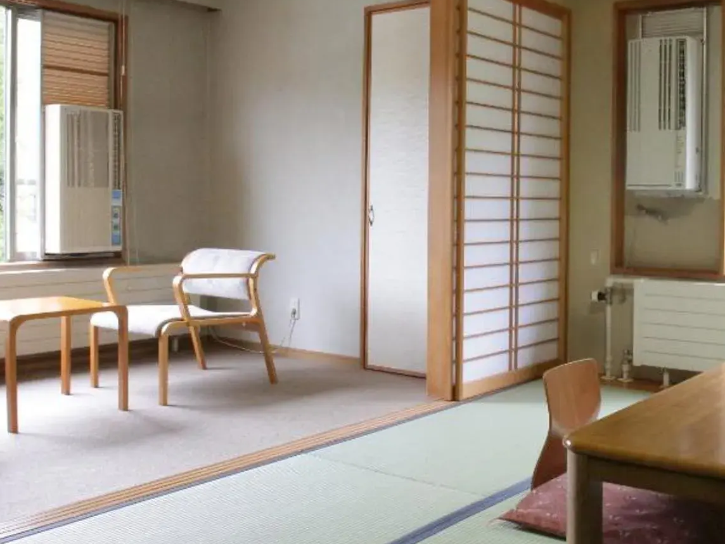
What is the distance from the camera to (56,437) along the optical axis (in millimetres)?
4276

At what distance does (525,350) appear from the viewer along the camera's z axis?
17.2 feet

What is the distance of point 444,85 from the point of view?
4.59 metres

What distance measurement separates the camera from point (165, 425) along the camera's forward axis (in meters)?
4.43

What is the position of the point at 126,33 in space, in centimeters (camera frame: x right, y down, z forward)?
(-159, -167, 636)

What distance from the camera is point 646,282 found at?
4831 mm

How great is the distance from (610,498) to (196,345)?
327cm

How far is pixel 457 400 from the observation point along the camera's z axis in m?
4.71

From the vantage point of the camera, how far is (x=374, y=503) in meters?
3.15

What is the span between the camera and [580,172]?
5376 mm

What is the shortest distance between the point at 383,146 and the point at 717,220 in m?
2.17

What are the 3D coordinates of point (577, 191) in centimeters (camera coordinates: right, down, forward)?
(138, -52, 540)

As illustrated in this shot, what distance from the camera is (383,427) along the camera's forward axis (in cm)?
421

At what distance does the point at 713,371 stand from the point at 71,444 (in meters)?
2.79

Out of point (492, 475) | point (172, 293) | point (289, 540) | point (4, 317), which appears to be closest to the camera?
point (289, 540)

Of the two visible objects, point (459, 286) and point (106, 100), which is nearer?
point (459, 286)

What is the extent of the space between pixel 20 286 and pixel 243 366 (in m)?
1.42

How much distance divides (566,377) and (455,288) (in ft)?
6.16

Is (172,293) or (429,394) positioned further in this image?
(172,293)

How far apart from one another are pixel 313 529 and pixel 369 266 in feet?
9.94

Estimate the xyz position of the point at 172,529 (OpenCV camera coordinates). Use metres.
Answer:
(-0.59, 0.83, 3.00)

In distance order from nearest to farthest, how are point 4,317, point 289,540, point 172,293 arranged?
1. point 289,540
2. point 4,317
3. point 172,293

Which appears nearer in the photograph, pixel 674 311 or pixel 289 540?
pixel 289 540
